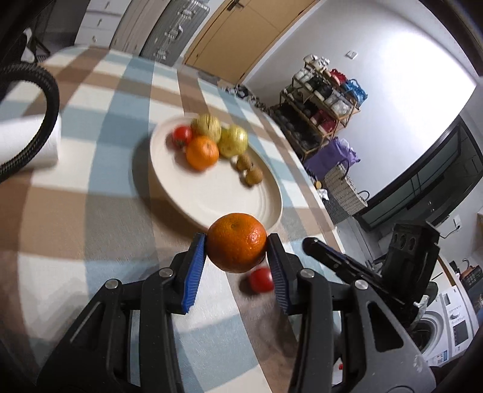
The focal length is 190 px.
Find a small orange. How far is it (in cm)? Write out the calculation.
Position in the image: (202, 150)
Edge pixels: (190, 164), (213, 141)
Size in pixels = sqrt((213 - 190)^2 + (164 - 141)^2) = 33 px
True size: about 4.0 cm
Distance = focal length * true size / size in pixels = 190 * 4.0 / 33 = 23.0 cm
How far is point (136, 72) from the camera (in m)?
0.290
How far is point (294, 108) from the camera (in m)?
1.595
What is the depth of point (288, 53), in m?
1.882
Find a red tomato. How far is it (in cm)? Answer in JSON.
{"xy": [181, 134], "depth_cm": 21.8}
